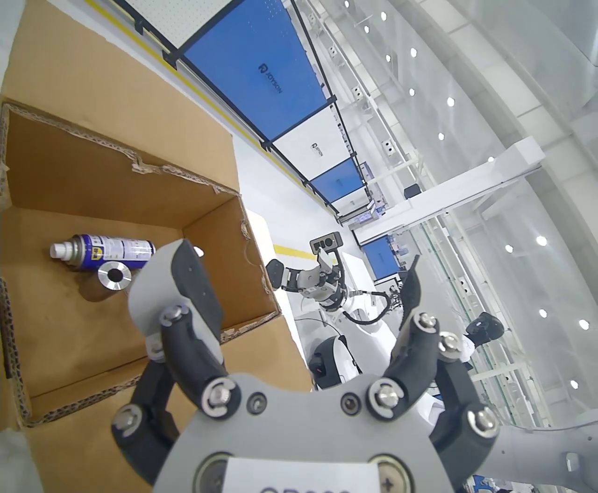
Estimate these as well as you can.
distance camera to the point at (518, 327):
5.25 m
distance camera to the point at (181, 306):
0.08 m
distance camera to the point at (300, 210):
3.62 m
